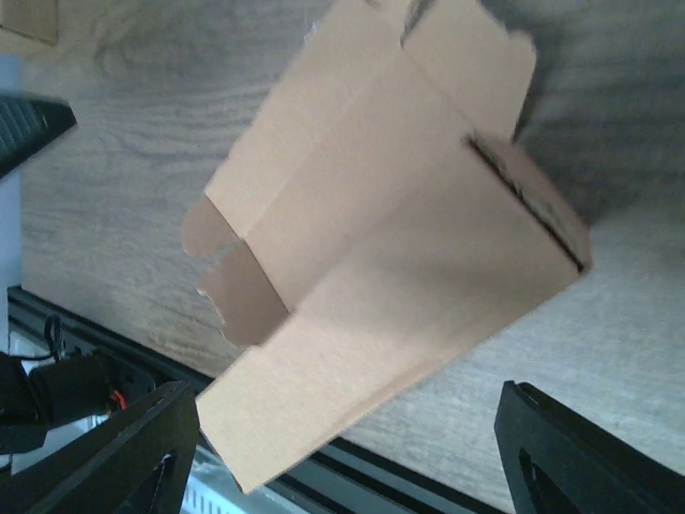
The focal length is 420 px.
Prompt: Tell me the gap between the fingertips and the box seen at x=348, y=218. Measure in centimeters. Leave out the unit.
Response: 17.6

